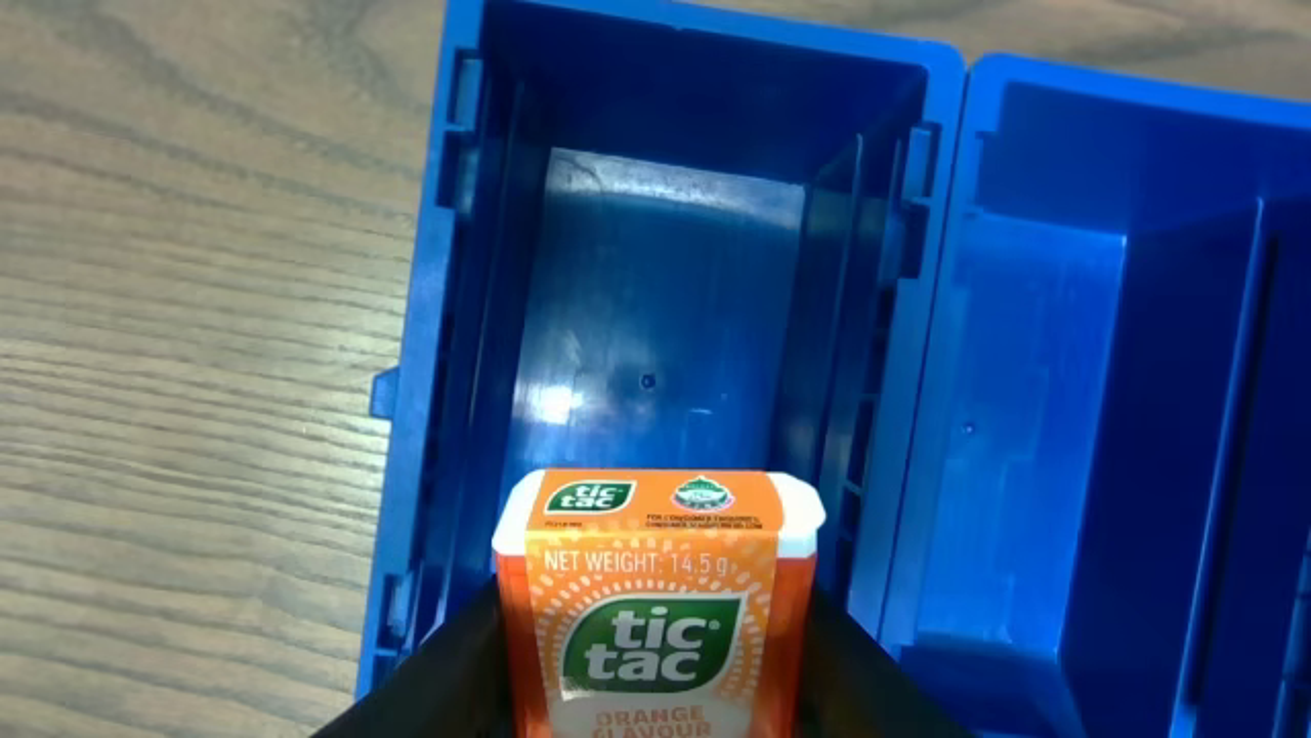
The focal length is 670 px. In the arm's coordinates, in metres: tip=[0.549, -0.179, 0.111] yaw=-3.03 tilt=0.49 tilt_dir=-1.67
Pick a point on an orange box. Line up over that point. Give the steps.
Orange box: pixel (660, 603)
Spot straight below the gripper: (643, 616)
Offset right in the image ≈ 0.001 m
Offset up in the image ≈ 0.010 m
Image right, in the arm's axes = (cos(yaw), sin(yaw)) = (cos(-3.03), sin(-3.03)) = (-0.994, -0.111)
Image up, in the arm's axes = (-sin(yaw), cos(yaw)) = (0.111, -0.994)
Move = offset right × image right + offset up × image up = 0.001 × (-0.994, -0.111) + 0.010 × (0.111, -0.994) = (0.000, -0.010) m
New position = tip + move = (0.549, -0.179) + (0.000, -0.010) = (0.549, -0.189) m
Distance to move = √(0.000² + (-0.010)²) = 0.010 m
Already lined up (within 0.02 m)? 0.010 < 0.02, so yes
